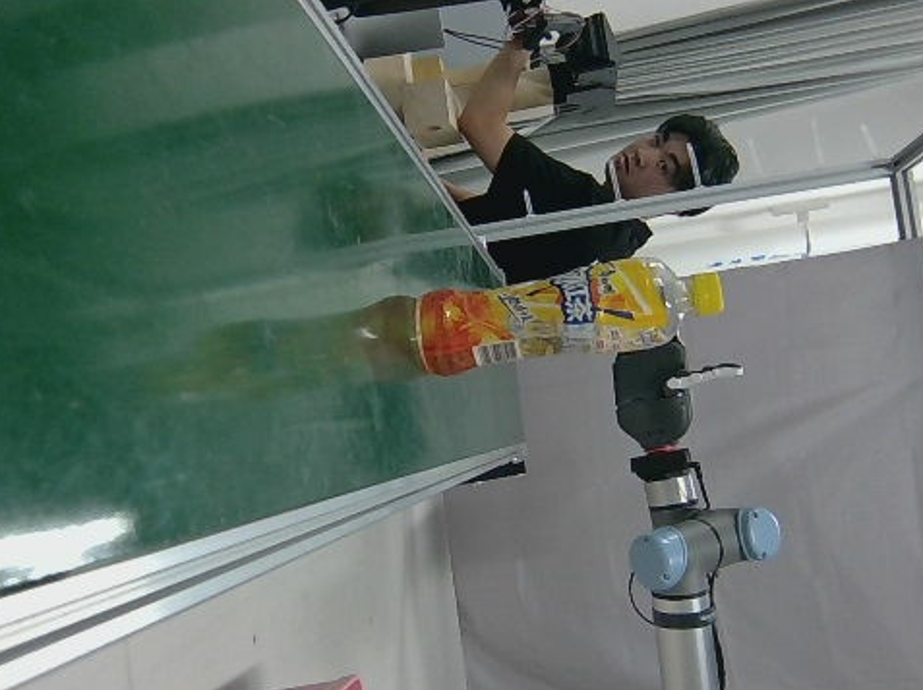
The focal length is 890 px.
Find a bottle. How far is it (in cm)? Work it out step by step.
Position in the image: (620, 306)
Endpoints: (561, 274), (572, 351)
Apparent size = √((572 − 561)² + (351 − 274)²) = 78 px
True size ≈ 5.9 cm
Depth = focal length × true size ÷ apparent size = 890 × 5.9 ÷ 78 = 67.3 cm
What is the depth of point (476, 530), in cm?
170.9
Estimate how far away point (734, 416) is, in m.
1.62
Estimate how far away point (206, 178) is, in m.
0.30
